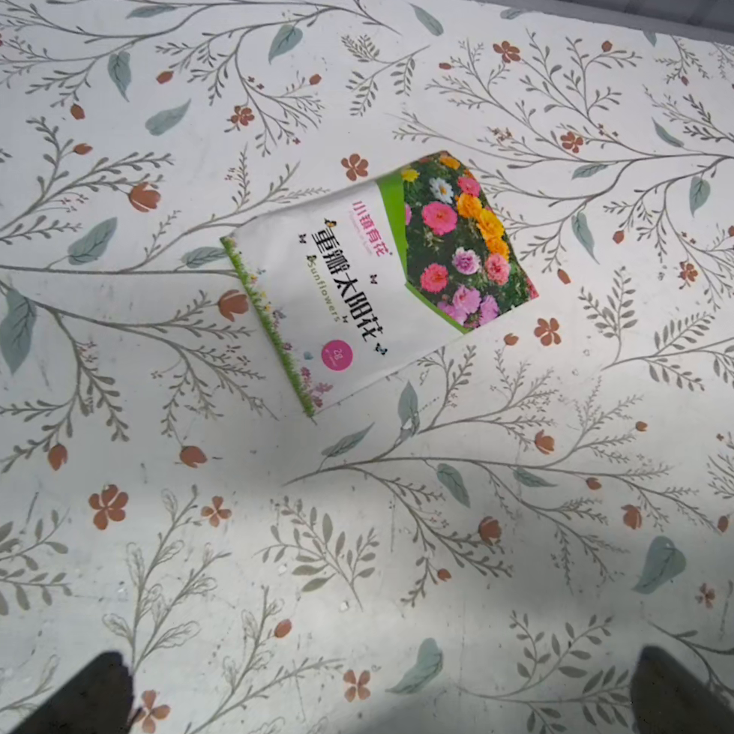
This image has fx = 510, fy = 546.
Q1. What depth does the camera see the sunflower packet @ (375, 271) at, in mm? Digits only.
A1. 276

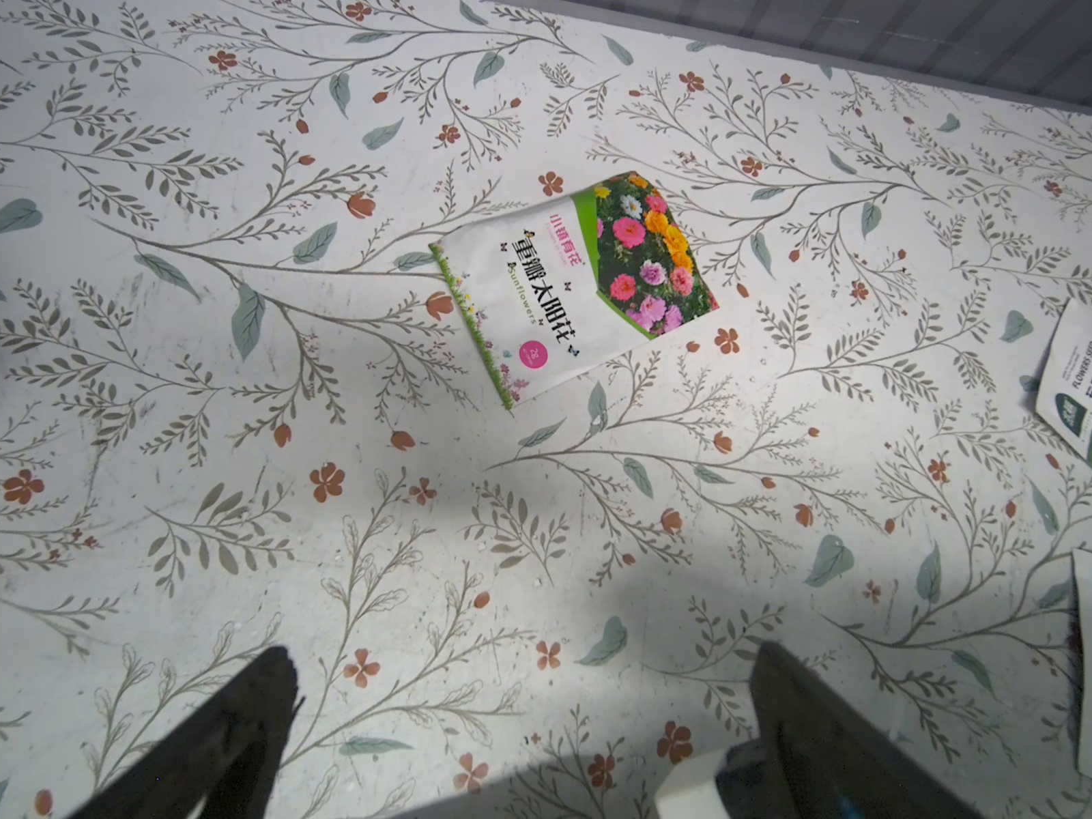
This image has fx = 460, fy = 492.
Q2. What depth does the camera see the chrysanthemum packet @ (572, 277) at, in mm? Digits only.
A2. 272

